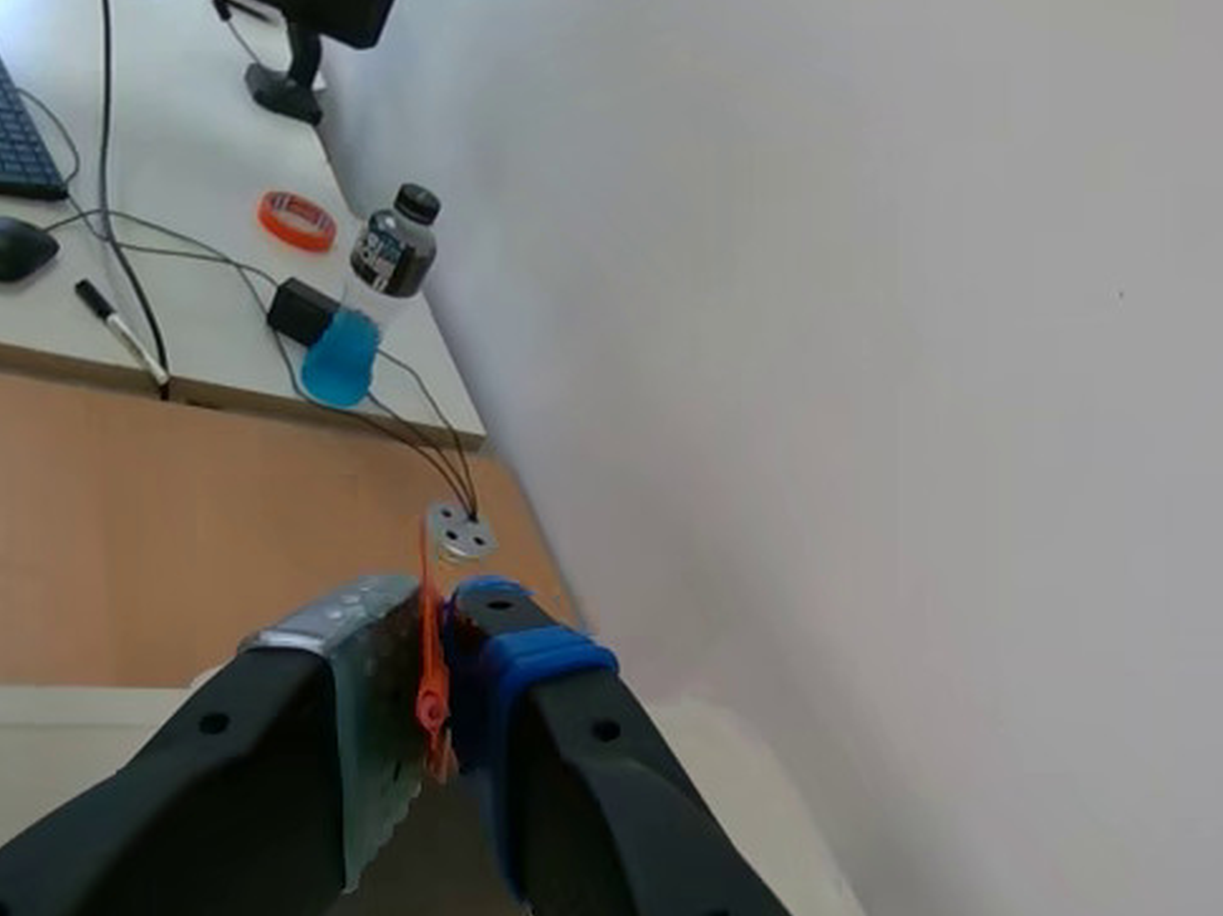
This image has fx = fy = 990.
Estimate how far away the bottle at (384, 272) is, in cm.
93.1
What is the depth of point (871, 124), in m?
0.70
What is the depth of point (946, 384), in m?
0.66
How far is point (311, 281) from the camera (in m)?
1.08
